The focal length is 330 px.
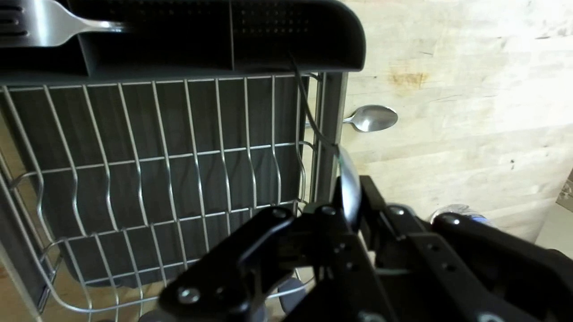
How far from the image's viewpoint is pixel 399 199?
23.21 inches

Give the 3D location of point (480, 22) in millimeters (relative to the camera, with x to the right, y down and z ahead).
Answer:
(269, -198, 464)

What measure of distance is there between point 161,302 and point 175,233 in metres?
0.35

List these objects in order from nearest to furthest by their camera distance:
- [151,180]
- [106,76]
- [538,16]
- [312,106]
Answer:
[106,76] < [151,180] < [312,106] < [538,16]

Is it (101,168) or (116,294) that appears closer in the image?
(101,168)

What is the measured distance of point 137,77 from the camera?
222 mm

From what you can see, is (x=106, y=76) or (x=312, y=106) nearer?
(x=106, y=76)

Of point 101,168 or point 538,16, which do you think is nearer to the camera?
point 101,168

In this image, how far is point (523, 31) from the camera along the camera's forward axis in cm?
49.6

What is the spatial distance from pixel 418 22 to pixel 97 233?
0.48 meters

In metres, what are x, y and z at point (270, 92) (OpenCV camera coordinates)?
(-0.021, -0.077, 0.363)

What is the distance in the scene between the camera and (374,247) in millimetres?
137

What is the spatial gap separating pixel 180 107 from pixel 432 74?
14.25 inches

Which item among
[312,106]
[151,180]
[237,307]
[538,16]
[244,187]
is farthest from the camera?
[538,16]

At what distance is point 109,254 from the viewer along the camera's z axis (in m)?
0.40

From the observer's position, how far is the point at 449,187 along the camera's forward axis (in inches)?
24.35

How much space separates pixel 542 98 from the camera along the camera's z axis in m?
0.58

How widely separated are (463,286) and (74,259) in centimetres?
43.0

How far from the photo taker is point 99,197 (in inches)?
14.23

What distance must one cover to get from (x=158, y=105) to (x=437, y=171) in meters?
0.48

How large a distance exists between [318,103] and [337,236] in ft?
0.89

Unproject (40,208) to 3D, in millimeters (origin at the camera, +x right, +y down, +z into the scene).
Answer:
(-238, 45, 315)

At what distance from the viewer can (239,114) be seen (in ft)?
1.19
